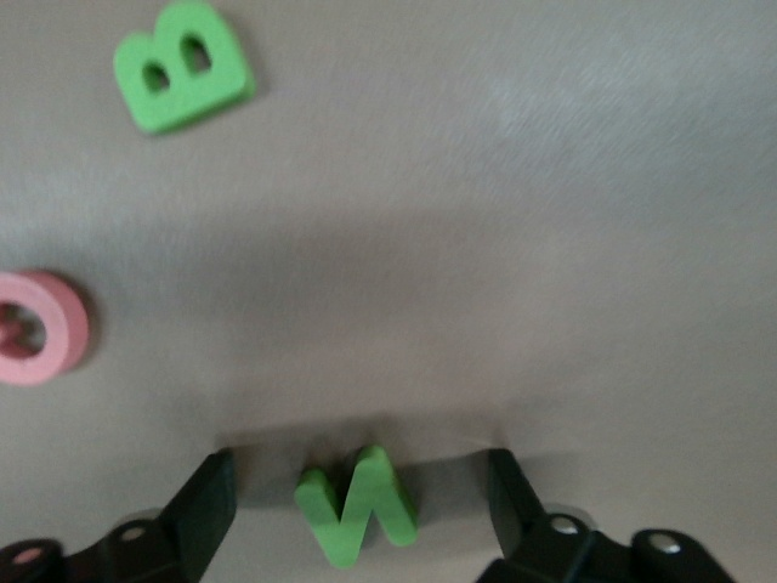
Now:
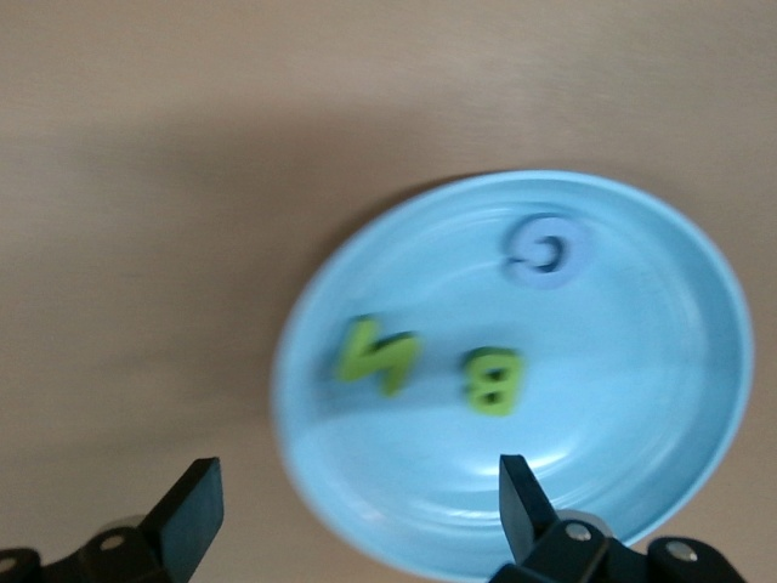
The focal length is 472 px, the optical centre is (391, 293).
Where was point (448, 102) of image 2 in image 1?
out of view
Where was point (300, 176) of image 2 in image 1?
out of view
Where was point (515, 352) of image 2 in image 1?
out of view
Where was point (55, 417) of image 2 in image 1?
[599, 66]
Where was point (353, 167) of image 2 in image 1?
out of view
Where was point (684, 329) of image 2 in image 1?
out of view
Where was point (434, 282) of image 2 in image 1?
out of view
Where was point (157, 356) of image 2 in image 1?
out of view
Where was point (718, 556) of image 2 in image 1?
on the gripper
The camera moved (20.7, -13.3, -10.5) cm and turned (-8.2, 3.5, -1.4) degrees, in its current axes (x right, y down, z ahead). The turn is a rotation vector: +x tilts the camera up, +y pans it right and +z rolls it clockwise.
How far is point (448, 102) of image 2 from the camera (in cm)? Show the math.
Same point in image 1: out of view, so can't triangulate
Estimated depth ≈ 18.0 cm
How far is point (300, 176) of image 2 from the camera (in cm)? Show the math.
Same point in image 1: out of view, so can't triangulate
Estimated depth ≈ 18.8 cm
